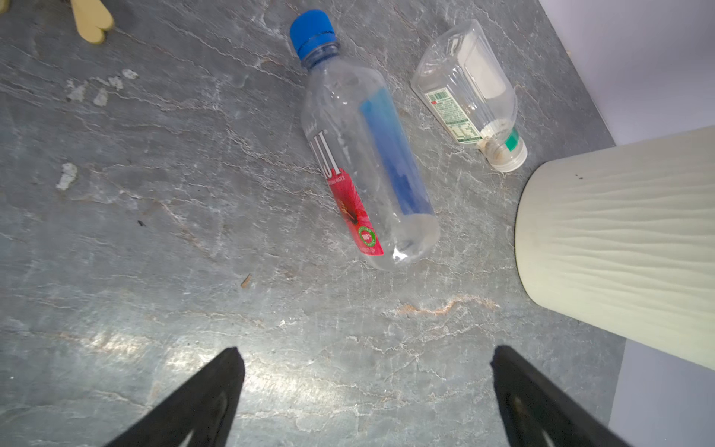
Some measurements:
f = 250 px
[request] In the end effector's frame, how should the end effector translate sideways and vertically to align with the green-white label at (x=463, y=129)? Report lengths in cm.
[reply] right 10.8 centimetres; up 5.0 centimetres
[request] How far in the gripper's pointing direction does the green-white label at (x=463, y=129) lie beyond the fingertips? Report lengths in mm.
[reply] ~209 millimetres
